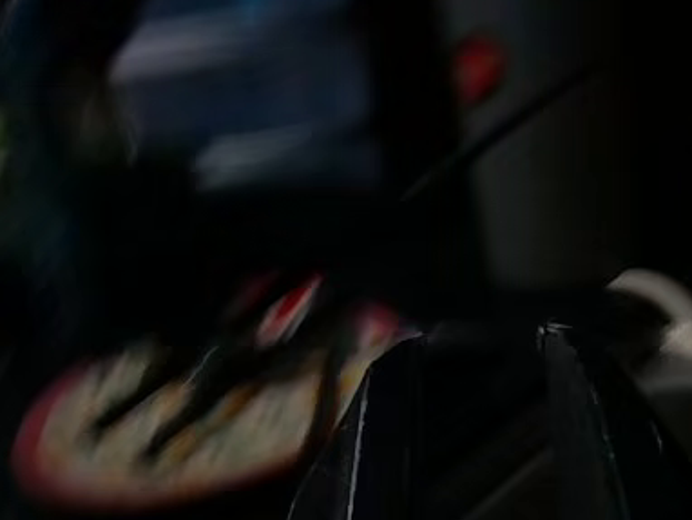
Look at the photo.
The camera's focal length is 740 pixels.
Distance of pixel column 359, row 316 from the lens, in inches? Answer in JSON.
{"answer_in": 19.2}

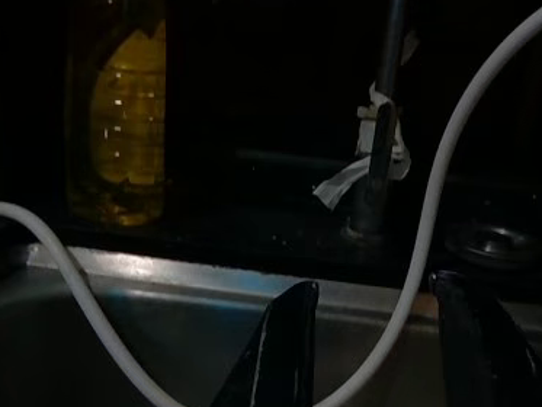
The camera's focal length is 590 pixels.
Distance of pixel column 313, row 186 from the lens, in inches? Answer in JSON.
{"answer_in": 19.5}

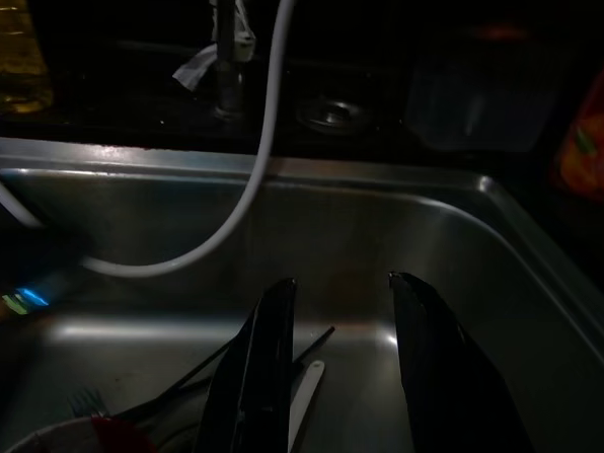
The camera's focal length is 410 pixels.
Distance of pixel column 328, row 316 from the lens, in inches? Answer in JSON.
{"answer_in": 17.2}

